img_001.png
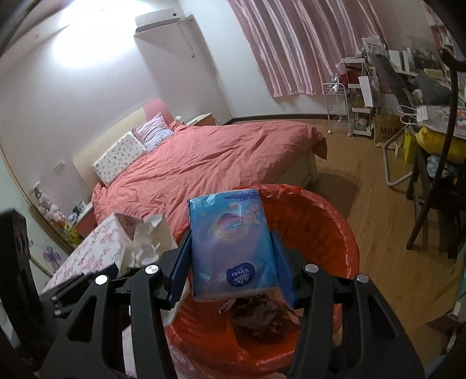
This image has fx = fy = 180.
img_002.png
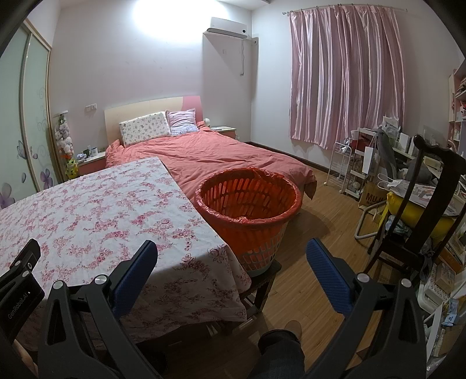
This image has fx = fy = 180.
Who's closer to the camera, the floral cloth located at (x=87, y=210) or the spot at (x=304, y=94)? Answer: the floral cloth located at (x=87, y=210)
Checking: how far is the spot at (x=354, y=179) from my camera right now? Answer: 1.82 meters
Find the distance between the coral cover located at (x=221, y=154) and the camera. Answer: 1.54 meters
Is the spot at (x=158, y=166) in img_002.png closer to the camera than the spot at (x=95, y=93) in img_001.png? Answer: yes
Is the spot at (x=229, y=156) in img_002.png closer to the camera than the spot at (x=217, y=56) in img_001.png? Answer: yes
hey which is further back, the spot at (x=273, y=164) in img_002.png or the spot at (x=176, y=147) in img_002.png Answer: the spot at (x=176, y=147) in img_002.png
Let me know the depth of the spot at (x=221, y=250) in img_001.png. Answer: 0.10 meters
